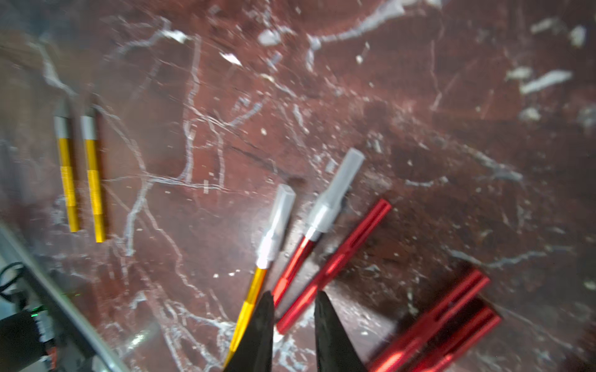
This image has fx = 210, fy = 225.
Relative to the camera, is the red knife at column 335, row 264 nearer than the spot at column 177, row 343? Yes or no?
Yes.
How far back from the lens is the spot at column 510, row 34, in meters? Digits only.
0.077
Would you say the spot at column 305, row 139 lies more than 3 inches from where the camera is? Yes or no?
Yes.
